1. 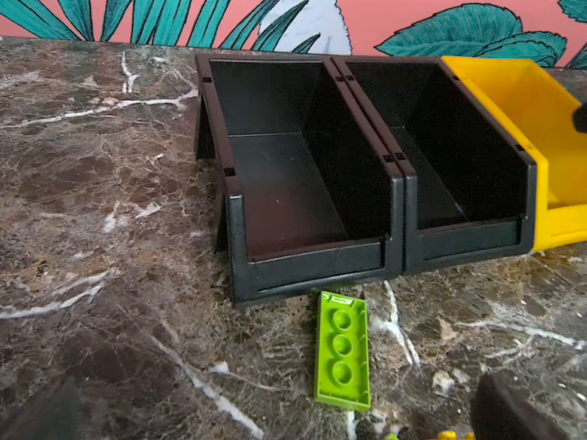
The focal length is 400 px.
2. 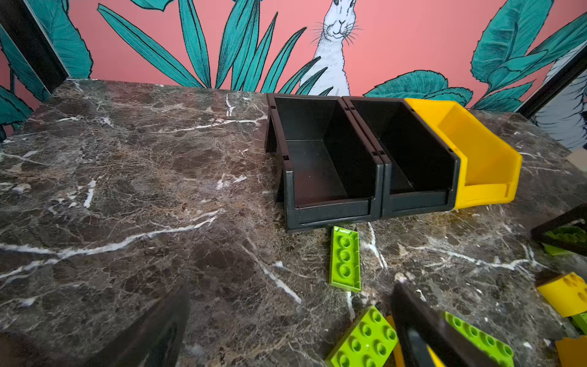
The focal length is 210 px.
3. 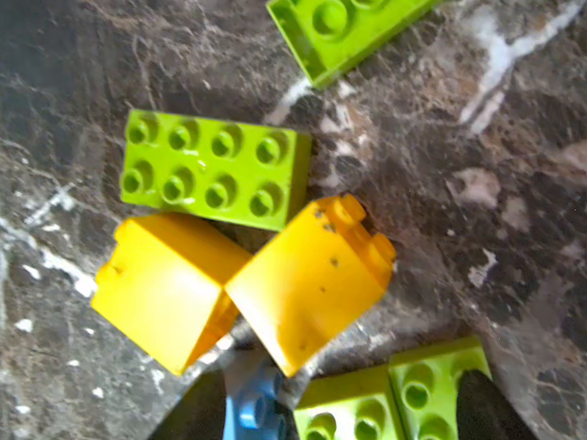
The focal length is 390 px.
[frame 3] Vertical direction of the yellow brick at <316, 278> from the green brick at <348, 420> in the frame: up
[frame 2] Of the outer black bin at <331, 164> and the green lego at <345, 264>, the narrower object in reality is the green lego.
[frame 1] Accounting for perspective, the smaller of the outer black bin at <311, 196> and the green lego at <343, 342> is the green lego.
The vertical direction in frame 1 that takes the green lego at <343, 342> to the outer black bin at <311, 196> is up.
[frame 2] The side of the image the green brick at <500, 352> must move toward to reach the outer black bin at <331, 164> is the left.
